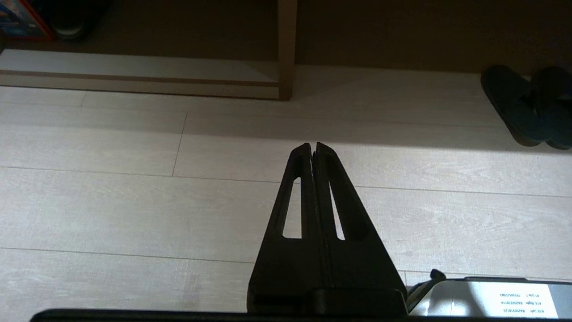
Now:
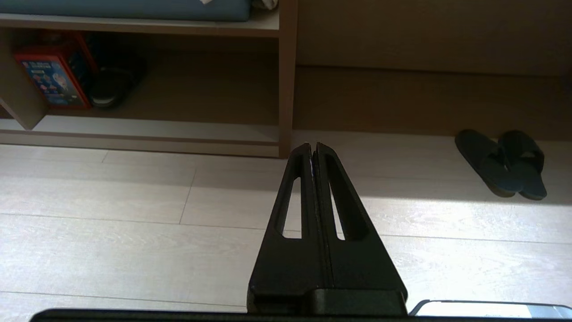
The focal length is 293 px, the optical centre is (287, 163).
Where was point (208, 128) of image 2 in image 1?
[197, 65]
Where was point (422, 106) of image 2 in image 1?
[446, 34]
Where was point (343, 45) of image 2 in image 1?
out of view
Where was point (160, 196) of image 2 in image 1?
[149, 145]
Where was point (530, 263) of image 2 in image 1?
[545, 218]
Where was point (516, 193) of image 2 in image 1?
[543, 142]
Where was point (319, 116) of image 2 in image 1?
[326, 47]
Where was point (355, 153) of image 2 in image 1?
[366, 93]
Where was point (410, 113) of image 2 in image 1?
[432, 44]
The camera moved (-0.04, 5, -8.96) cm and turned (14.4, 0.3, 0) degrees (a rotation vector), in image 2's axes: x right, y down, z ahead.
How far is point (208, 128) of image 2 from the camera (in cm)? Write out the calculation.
Match in image 1: (197, 65)
Lens distortion: small
Corrected for the turn = (197, 65) rotated by (-14.4, -0.3, 0) degrees = (200, 142)
Parallax in y = 142 − 128 = 14 px
Pixels from centre = 142 − 163 = -21 px
Depth = (focal length × move down − pixels from centre × move ahead) ÷ parallax = (293 × 5 − (-21) × (-8.96)) ÷ 14 = (1465 − 188.16) ÷ 14 = 1276.84 ÷ 14 = 91.2 cm
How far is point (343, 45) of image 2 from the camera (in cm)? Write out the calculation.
Match in image 1: out of view, so can't triangulate
Estimated depth ≈ 116.8 cm
